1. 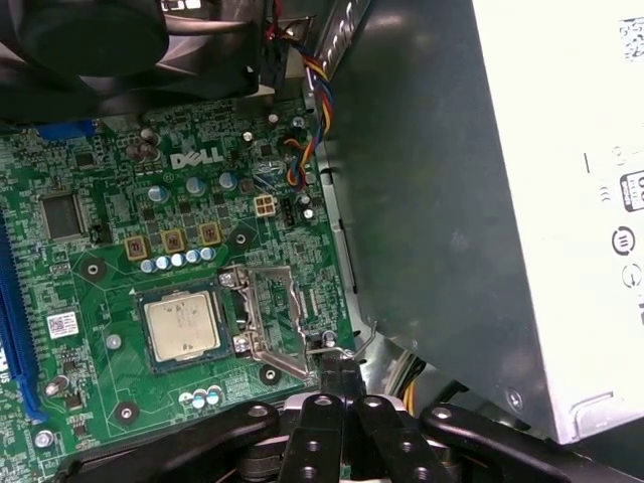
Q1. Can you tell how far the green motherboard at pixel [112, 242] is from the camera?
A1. around 8.0 inches

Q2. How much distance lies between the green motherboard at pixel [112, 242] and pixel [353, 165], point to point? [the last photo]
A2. around 5.0 inches

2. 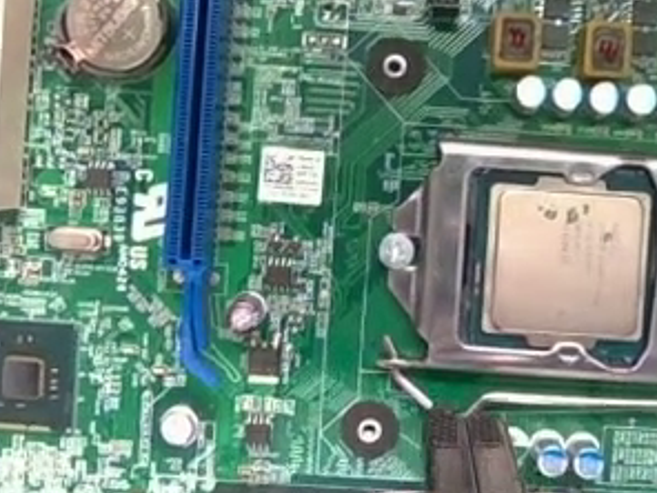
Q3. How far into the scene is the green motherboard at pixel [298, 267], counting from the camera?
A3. around 7.3 inches

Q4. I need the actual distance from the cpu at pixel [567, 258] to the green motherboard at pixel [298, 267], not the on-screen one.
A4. around 2.2 inches

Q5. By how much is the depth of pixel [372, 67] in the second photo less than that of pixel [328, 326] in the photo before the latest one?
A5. 1.7 inches

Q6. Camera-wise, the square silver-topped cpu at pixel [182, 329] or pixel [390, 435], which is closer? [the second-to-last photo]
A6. pixel [390, 435]

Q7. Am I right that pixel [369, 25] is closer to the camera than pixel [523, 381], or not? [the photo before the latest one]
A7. no

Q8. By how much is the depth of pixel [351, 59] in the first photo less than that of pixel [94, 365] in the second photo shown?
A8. 1.1 inches

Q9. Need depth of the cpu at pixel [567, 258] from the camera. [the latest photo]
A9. around 6.9 inches

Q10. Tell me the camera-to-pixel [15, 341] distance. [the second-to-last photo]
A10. around 7.3 inches

